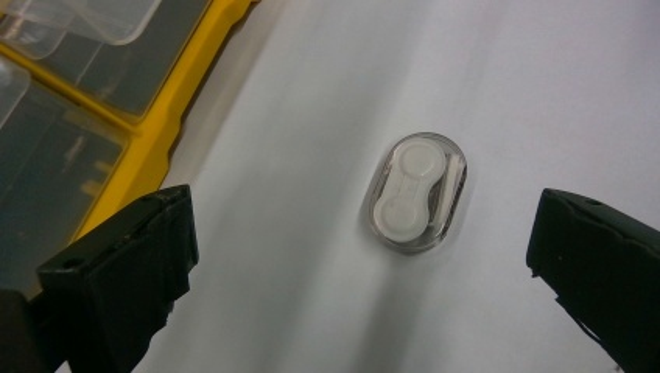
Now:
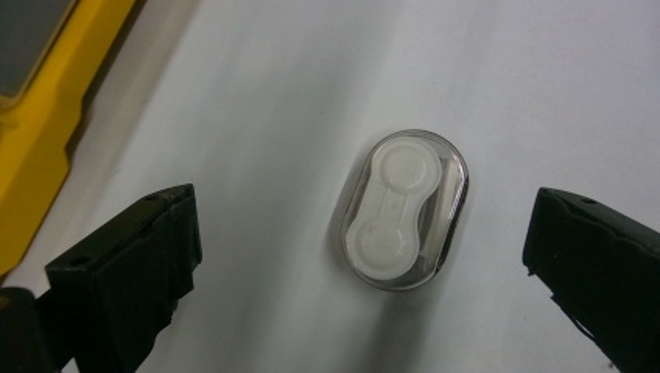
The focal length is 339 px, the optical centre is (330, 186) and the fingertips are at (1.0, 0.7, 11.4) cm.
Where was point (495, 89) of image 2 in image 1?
[492, 102]
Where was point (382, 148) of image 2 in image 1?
[400, 146]
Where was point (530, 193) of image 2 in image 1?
[519, 182]
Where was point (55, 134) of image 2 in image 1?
[163, 142]
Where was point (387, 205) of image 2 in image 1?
[405, 187]
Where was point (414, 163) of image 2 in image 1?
[425, 157]
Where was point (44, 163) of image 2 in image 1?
[154, 163]
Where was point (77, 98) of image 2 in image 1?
[178, 116]
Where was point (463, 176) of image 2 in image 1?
[462, 166]
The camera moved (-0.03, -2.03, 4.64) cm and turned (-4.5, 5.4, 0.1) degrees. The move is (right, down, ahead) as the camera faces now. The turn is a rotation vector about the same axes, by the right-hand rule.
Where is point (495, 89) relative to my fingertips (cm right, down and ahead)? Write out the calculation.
Same point in image 1: (492, 102)
Lens distortion: small
With the camera's turn undone = (492, 102) rotated by (4.5, -5.4, -0.1) degrees = (457, 77)
Disparity in x = 457 - 495 = -38 px
Pixels from centre = 457 - 330 = 127 px
Depth = (focal length × move right - pixels from centre × move ahead) / disparity = (339 × (-0.03) - 127 × 4.64) / (-38) = (-10.17 - 589.28) / (-38) = -599.45 / (-38) = 15.8 cm
Right of the camera = (x - centre x) × depth / focal length = (495 - 330) × 15.8 / 339 = 7.7 cm
Down from the camera = (y - centre y) × depth / focal length = (89 - 186) × 15.8 / 339 = -4.5 cm
Offset = (right, down, depth) - fingertips = (7.7, -4.5, 15.8) - (1.0, 0.7, 11.4) = (6.7, -5.2, 4.4) cm
Between the fingers? no
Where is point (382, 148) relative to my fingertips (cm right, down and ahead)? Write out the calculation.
Same point in image 1: (400, 146)
Lens distortion: small
With the camera's turn undone = (400, 146) rotated by (4.5, -5.4, -0.1) degrees = (368, 119)
Disparity in y = 119 - 148 = -29 px
Pixels from centre = 119 - 186 = -67 px
Depth = (focal length × move down - pixels from centre × move ahead) / disparity = (339 × (-2.03) - (-67) × 4.64) / (-29) = (-688.17 - (-310.88)) / (-29) = -377.29 / (-29) = 13.0 cm
Right of the camera = (x - centre x) × depth / focal length = (382 - 330) × 13.0 / 339 = 2.0 cm
Down from the camera = (y - centre y) × depth / focal length = (148 - 186) × 13.0 / 339 = -1.5 cm
Offset = (right, down, depth) - fingertips = (2.0, -1.5, 13.0) - (1.0, 0.7, 11.4) = (1.0, -2.2, 1.6) cm
Between the fingers? no
